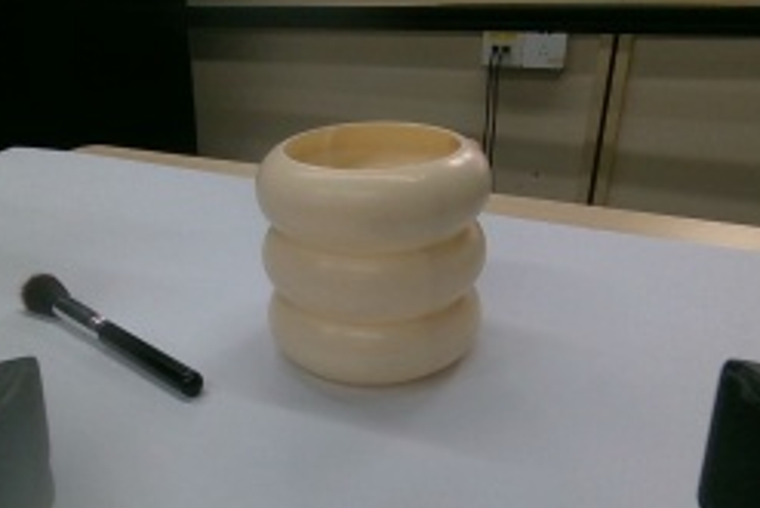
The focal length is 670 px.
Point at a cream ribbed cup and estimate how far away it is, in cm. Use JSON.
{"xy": [373, 250], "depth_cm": 26.8}
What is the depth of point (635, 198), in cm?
147.4
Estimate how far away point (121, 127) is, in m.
1.435
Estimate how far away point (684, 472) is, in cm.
24.7
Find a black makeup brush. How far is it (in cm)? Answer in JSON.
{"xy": [112, 337], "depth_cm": 33.5}
